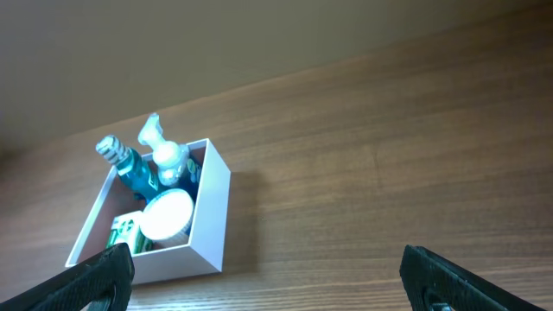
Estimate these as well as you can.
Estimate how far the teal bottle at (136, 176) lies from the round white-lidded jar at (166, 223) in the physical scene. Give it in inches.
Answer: around 3.3 in
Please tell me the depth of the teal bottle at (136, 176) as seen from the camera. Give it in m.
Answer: around 0.412 m
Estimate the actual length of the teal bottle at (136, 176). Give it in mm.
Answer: around 112 mm
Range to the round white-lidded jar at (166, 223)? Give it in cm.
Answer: around 38.9 cm
